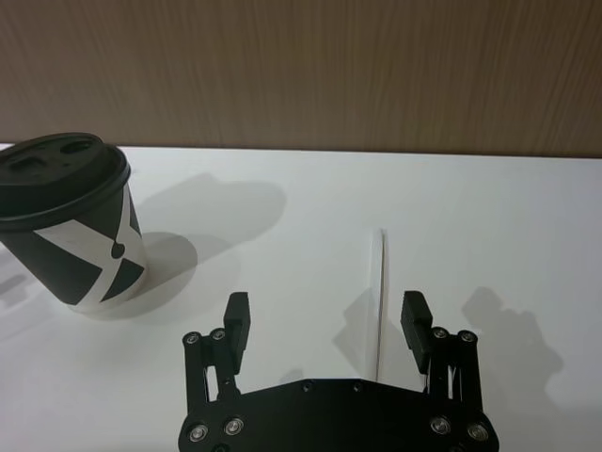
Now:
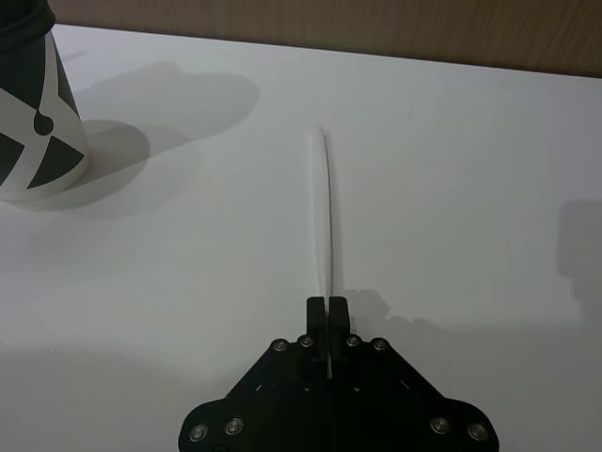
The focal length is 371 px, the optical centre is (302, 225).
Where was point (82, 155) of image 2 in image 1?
[143, 268]
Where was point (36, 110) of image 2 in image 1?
[113, 240]
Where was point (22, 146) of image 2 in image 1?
[100, 269]
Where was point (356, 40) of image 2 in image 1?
[366, 141]
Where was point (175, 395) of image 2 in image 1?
out of view
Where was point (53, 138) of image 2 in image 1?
[123, 260]
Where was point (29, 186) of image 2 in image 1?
[102, 300]
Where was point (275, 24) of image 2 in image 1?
[295, 134]
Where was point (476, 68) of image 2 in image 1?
[477, 156]
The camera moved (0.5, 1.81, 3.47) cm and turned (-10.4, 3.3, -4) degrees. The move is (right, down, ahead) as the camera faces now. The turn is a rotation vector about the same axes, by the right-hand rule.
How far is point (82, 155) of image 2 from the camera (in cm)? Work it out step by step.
Match in image 1: (143, 268)
Lens distortion: small
With the camera's turn undone = (143, 268) rotated by (10.4, -3.3, 4) degrees = (117, 188)
Disparity in x = 117 - 82 = 35 px
Pixels from centre = 117 - 302 = -185 px
Depth = (focal length * move right - pixels from centre * move ahead) / disparity = (371 * 0.5 - (-185) * 3.47) / 35 = (185.5 - (-641.95)) / 35 = 827.45 / 35 = 23.6 cm
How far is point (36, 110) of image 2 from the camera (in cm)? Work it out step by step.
Match in image 1: (113, 240)
Lens distortion: small
With the camera's turn undone = (113, 240) rotated by (10.4, -3.3, 4) degrees = (84, 157)
Disparity in x = 84 - 36 = 48 px
Pixels from centre = 84 - 302 = -218 px
Depth = (focal length * move right - pixels from centre * move ahead) / disparity = (371 * 0.5 - (-218) * 3.47) / 48 = (185.5 - (-756.46)) / 48 = 941.96 / 48 = 19.6 cm
